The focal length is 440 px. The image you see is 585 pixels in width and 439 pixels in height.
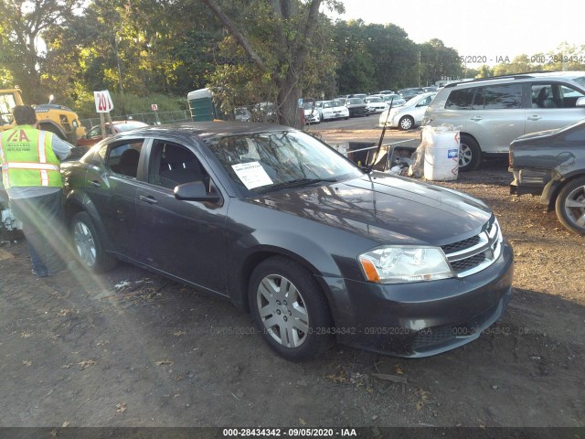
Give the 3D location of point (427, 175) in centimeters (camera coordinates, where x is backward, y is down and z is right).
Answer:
(-848, -85, 258)

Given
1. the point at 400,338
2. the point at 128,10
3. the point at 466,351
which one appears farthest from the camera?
the point at 128,10

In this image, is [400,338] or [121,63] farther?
[121,63]

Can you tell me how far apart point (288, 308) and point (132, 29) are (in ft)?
27.5

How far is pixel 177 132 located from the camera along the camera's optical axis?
3941 millimetres

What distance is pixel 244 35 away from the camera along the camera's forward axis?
764 centimetres

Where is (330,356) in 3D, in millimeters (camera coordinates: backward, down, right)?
(-3195, 985, 273)

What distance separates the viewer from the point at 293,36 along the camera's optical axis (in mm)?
7508

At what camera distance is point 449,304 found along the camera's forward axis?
261cm

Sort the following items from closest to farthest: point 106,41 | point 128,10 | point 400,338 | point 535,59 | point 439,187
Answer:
point 400,338 < point 439,187 < point 128,10 < point 535,59 < point 106,41

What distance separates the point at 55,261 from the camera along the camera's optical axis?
5.17 metres

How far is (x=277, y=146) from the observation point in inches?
156

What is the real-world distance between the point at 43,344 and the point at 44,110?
18.2 metres

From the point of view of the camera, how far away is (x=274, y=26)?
25.1 ft

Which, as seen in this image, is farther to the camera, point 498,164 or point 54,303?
point 498,164

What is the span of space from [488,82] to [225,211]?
7.37 meters

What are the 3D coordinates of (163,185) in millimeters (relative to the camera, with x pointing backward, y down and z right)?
(-3922, -303, -1144)

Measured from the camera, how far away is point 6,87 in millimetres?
33875

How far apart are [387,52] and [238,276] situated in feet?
233

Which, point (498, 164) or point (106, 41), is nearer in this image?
point (498, 164)

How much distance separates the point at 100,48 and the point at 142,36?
3115 cm

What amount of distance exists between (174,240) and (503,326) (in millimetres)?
2696

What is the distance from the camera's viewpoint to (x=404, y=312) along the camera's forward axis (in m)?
2.56
